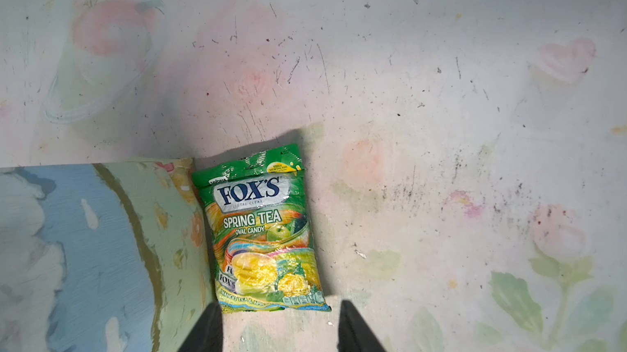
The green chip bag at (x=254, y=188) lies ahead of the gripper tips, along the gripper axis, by 0.186 m.
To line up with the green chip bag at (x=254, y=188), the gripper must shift left.
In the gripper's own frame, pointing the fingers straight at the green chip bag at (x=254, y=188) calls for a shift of 0.019 m to the left and 0.071 m down.
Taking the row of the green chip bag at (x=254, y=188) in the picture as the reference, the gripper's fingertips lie below it.
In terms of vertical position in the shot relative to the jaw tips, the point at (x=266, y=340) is further down.
